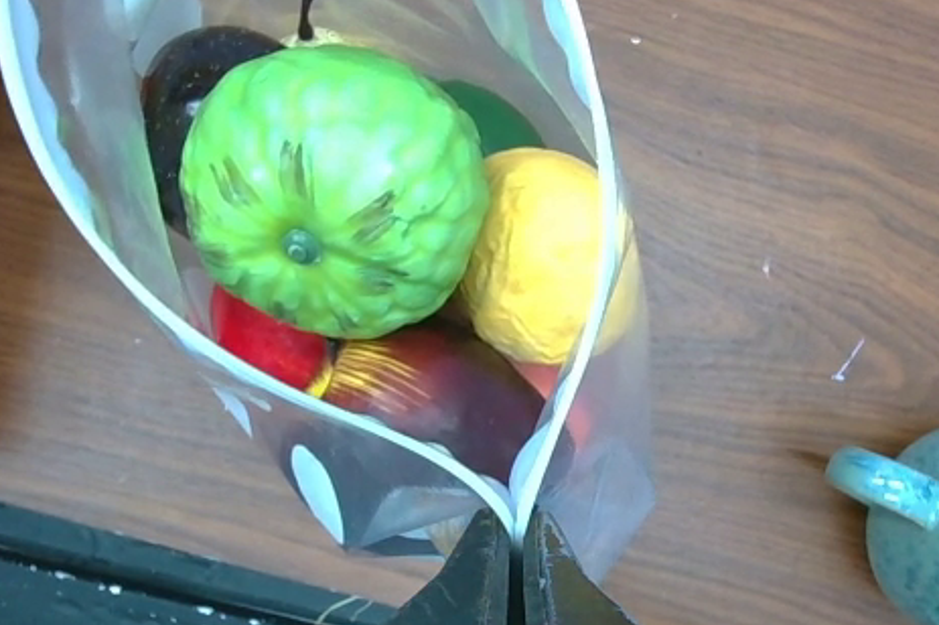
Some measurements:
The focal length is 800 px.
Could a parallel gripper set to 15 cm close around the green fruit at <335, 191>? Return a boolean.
True
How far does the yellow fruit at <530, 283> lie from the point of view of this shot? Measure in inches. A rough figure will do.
8
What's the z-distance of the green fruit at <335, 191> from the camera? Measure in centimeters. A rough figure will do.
17
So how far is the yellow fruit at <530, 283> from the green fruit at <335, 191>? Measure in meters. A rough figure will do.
0.06
